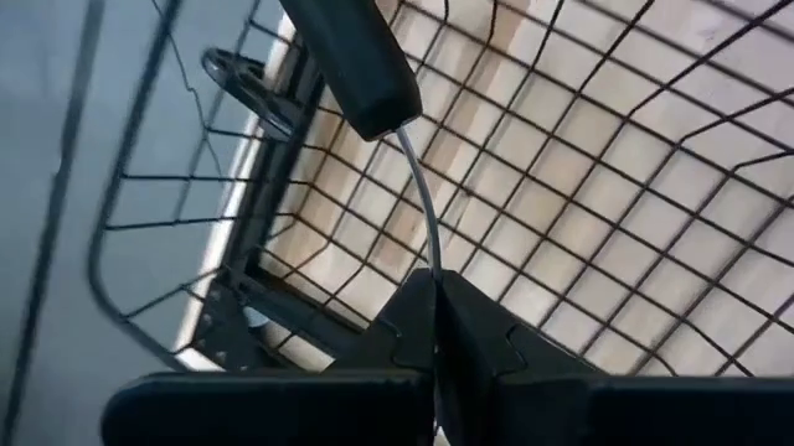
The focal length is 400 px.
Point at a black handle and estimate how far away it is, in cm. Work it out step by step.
Location: (340, 25)
Opposite edges: (322, 74), (391, 35)
Size in pixels = sqrt((391 - 322)**2 + (74 - 35)**2) = 79 px
Physical size ~ 1.7 cm
Depth = focal length * physical size / size in pixels = 400 * 1.7 / 79 = 8.6 cm
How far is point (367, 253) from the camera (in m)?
0.273
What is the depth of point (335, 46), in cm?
8.5
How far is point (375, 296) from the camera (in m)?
0.275
